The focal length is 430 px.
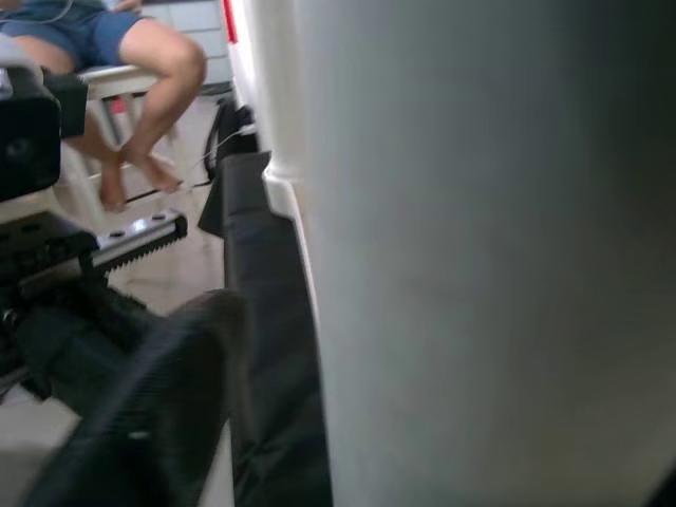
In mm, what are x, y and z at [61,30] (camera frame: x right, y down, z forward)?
(-628, -501, 973)

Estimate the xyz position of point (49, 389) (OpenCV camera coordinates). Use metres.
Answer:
(-0.099, 0.048, 0.146)

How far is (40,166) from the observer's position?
0.151 meters

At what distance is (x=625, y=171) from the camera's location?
0.368 feet

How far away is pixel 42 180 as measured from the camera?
0.507 ft

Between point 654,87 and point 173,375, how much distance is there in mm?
124

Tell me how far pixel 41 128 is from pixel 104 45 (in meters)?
1.052

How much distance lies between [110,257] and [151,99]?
101.1 cm

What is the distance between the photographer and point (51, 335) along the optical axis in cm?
14.8

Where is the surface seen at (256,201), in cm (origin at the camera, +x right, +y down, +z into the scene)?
(-8.1, -4.8, 42.6)

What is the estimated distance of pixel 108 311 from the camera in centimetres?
16.1

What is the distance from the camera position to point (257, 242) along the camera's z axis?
0.356 meters

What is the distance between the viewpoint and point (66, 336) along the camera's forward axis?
148mm

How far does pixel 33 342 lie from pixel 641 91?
7.81 inches

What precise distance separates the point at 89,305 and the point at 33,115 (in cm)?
6.9

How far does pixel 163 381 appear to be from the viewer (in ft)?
0.209

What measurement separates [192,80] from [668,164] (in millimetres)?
1090

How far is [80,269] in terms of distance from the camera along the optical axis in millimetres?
170
